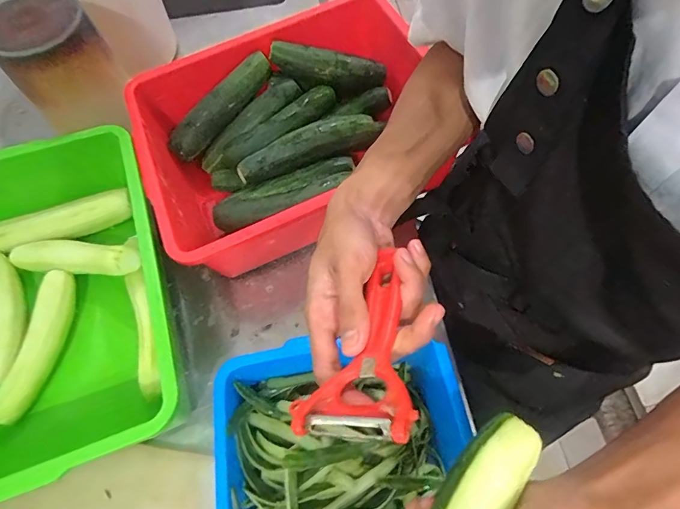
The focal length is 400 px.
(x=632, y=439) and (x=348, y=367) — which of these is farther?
(x=632, y=439)

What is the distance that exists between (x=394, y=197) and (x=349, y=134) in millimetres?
238

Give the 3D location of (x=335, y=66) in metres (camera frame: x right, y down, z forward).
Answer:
(-0.007, -0.276, 0.589)

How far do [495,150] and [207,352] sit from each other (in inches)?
16.10

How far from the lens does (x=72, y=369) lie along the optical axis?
49.0 cm

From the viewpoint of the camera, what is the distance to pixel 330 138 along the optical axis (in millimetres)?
544

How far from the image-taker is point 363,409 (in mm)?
220

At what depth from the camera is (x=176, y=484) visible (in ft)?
1.46

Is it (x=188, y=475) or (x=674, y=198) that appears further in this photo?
(x=188, y=475)

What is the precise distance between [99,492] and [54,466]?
129mm

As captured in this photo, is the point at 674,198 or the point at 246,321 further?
the point at 246,321

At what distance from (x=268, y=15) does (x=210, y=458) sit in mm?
1037

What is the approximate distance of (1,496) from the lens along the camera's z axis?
32.6 centimetres

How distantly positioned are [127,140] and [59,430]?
0.35m

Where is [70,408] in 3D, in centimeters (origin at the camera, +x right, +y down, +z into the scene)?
(-31.3, 17.9, 46.5)

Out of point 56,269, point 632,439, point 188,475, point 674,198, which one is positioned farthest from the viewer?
point 56,269

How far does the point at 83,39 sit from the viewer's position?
49.0 cm

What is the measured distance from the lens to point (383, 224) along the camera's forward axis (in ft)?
1.07

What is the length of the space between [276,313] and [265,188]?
0.17 m

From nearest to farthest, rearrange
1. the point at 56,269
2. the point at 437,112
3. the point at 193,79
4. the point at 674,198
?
the point at 674,198
the point at 437,112
the point at 56,269
the point at 193,79

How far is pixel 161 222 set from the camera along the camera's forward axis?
48.3cm

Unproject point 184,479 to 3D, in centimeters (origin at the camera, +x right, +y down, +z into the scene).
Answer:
(-17.4, 25.2, 44.8)

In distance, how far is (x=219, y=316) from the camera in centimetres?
53.4
